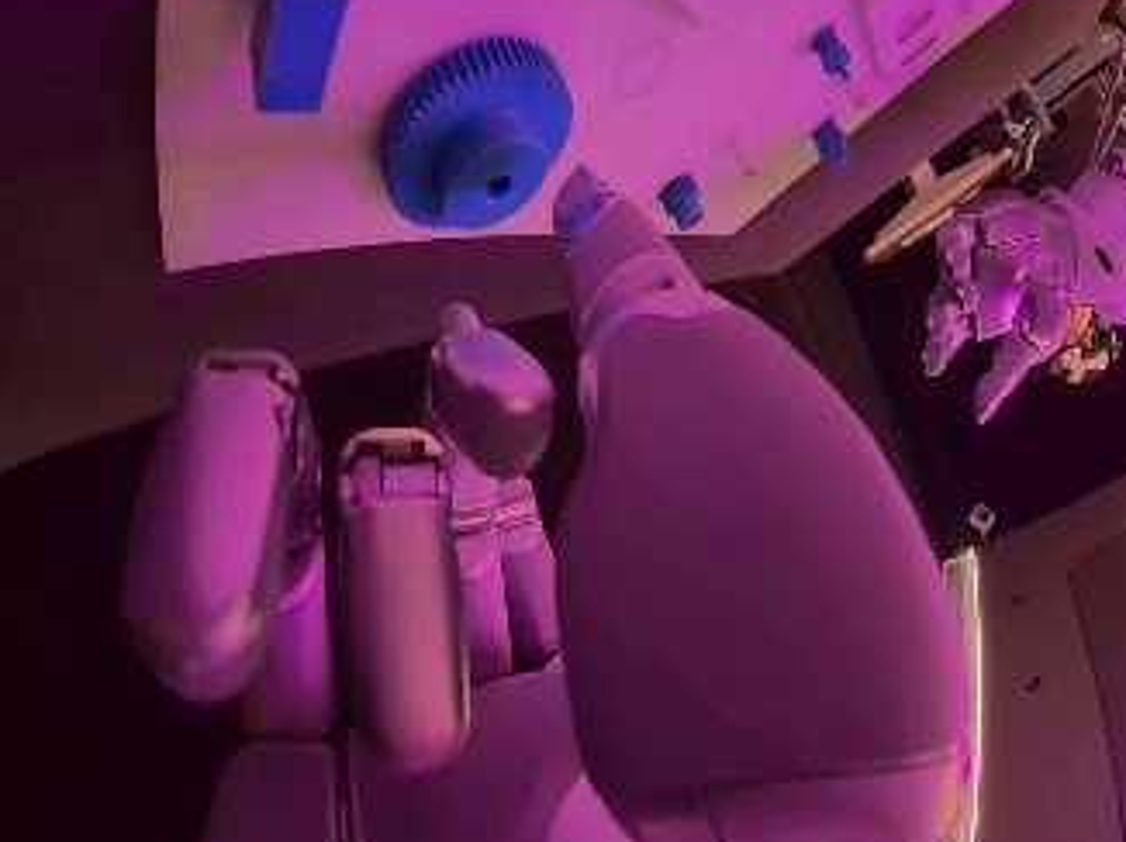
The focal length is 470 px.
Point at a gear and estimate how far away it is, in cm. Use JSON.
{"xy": [474, 132], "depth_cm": 11.8}
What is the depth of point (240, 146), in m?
0.094
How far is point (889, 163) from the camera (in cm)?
45.6
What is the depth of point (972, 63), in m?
0.283
